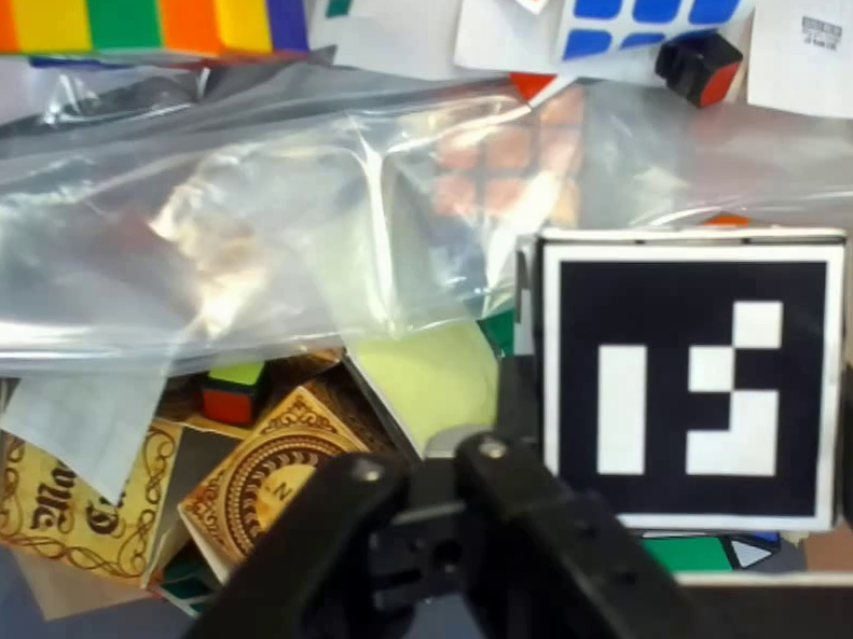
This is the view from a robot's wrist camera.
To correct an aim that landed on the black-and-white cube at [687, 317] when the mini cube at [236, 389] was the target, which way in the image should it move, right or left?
left

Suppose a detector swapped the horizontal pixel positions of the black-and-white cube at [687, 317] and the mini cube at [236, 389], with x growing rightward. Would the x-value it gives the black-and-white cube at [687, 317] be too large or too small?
too small

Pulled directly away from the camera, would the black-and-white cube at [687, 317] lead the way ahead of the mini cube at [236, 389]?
no

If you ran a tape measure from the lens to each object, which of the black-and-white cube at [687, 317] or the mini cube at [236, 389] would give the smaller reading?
the black-and-white cube

